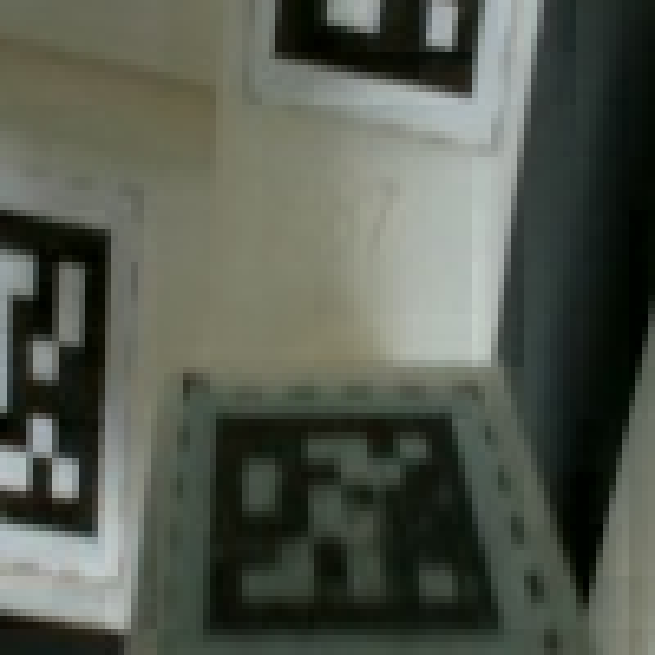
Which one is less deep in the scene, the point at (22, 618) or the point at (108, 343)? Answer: The point at (108, 343) is nearer.
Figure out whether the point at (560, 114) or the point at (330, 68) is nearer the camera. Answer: The point at (330, 68).
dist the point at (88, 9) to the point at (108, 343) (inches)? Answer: Around 0.8 inches, point to point.
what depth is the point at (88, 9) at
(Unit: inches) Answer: Estimated at 4.3 inches.
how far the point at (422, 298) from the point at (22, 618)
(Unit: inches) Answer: Estimated: 5.6 inches.
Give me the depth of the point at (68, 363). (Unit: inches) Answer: The camera is 4.4 inches from the point at (68, 363).
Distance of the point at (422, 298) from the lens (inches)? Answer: The depth is 4.4 inches.
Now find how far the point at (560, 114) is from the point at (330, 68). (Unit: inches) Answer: Looks like 4.5 inches.
